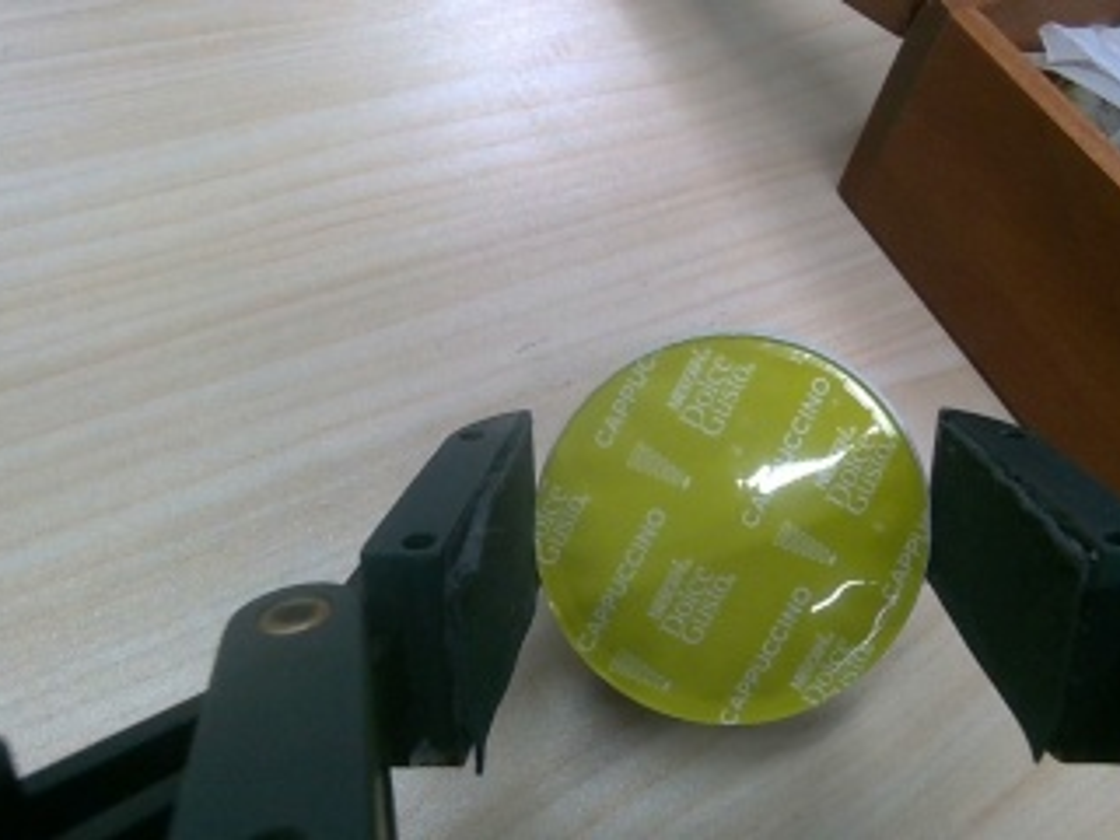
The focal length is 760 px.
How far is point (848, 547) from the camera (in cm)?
9.2
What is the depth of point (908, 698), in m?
0.128
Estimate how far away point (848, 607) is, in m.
0.091
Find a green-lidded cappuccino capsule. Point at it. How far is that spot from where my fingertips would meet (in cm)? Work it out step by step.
Where the fingertips would meet: pixel (726, 470), depth ≈ 11.4 cm
Green-lidded cappuccino capsule: pixel (736, 498), depth ≈ 9.2 cm
Forward = object depth − fingertip depth = 9.2 − 11.4 = -2.2 cm
Right of the fingertips ≈ -0.1 cm
Down from the fingertips ≈ 0.2 cm
Total distance = √(forward² + right² + down²) = √((-2.2)² + (-0.1)² + 0.2²) = 2.2 cm
